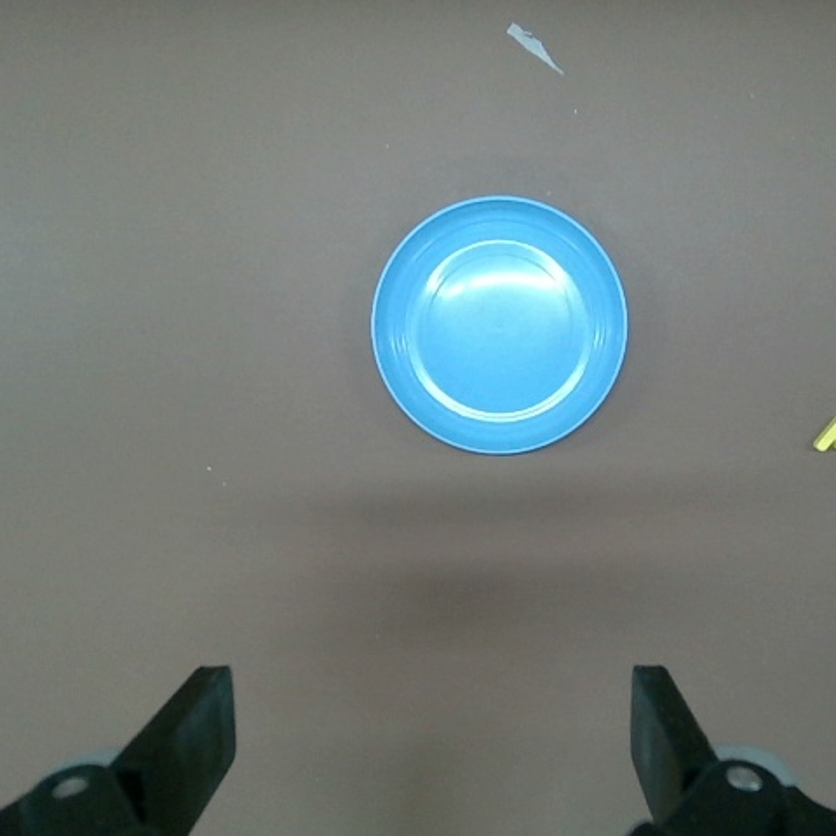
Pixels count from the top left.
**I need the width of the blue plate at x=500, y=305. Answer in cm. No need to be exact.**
20 cm.

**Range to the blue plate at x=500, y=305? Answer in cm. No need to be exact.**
54 cm.

